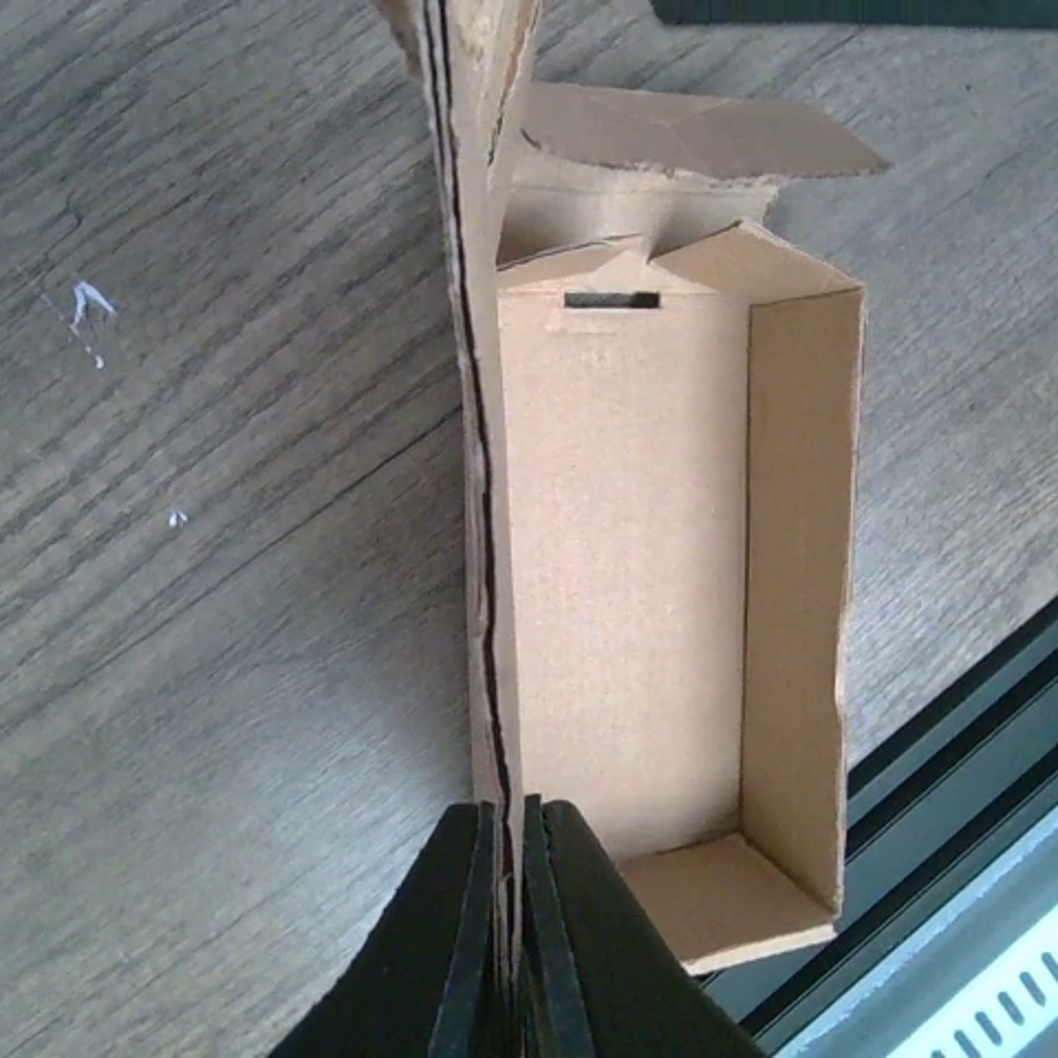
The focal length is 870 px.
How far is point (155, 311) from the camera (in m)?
0.237
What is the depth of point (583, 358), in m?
0.250
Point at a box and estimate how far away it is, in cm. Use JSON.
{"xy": [662, 358], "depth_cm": 25.5}
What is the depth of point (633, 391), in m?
0.255
